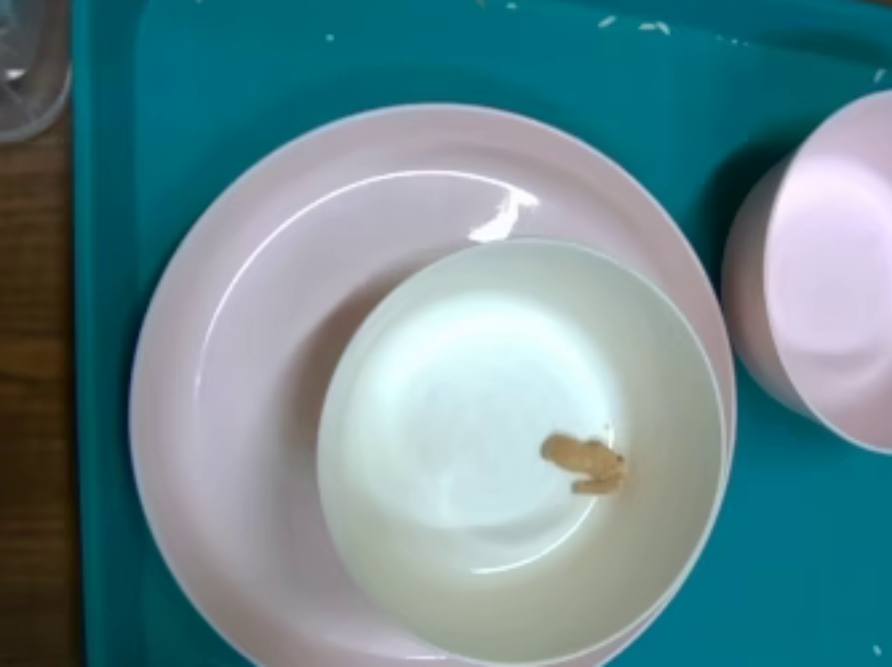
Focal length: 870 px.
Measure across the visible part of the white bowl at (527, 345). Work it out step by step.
Actual size ≈ 11.9 cm
Opposite edges: (428, 639), (615, 265)
Size in pixels = sqrt((615 - 428)^2 + (639 - 265)^2) = 418 px
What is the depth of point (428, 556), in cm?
27.1
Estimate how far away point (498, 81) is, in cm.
27.8
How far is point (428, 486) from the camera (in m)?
0.28
